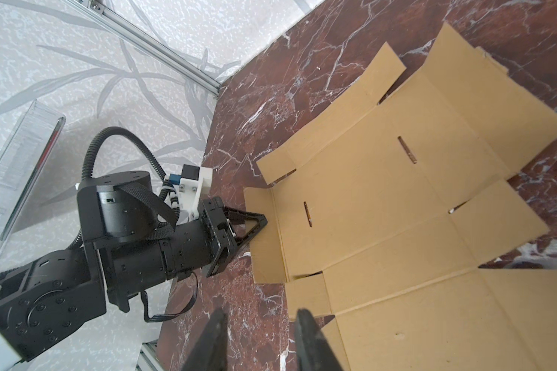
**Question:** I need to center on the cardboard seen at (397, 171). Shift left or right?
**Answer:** Right

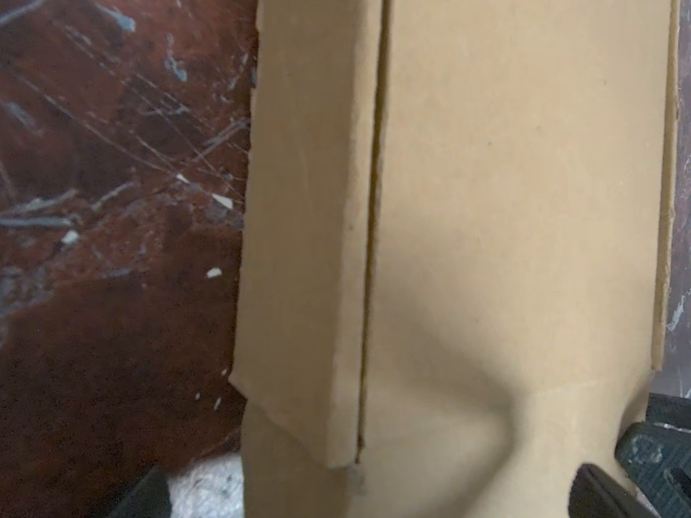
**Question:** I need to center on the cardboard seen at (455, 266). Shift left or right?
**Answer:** Right

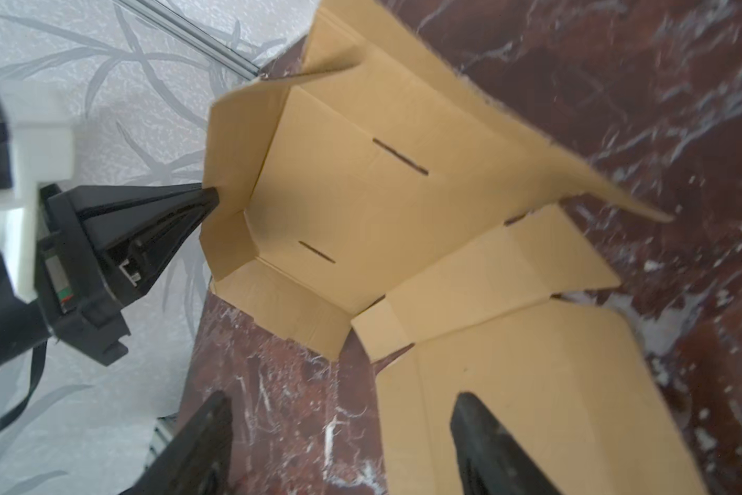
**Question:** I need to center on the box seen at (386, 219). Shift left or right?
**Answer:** Right

